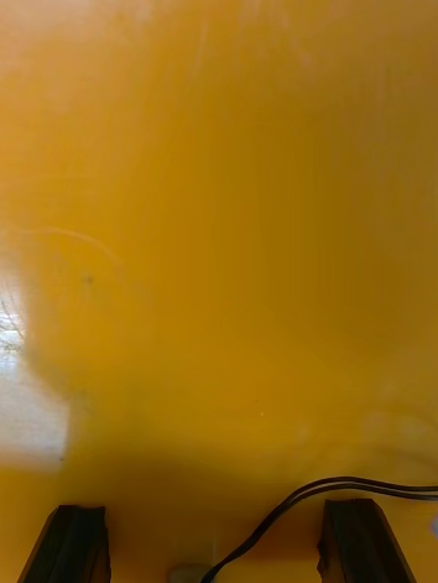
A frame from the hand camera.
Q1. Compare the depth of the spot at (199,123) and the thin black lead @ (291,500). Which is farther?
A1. The thin black lead @ (291,500).

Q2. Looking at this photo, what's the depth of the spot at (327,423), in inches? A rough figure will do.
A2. About 3 in.

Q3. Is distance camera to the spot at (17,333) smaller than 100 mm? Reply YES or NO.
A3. YES.

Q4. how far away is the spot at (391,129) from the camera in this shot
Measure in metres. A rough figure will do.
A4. About 0.06 m.

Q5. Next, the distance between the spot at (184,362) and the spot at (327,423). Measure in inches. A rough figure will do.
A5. About 1 in.

